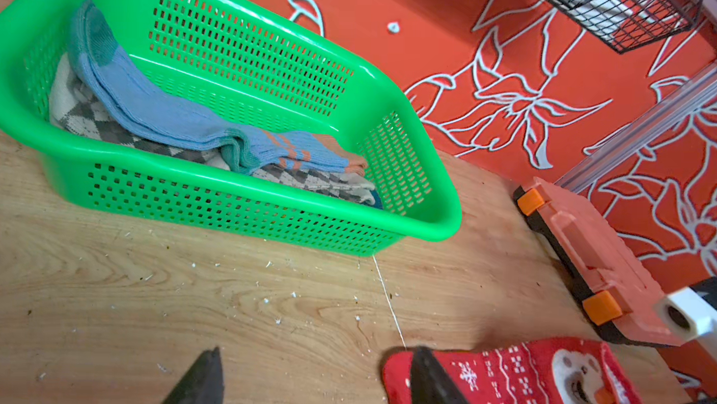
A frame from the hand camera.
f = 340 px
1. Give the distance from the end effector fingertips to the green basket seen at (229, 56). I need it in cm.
36.9 cm
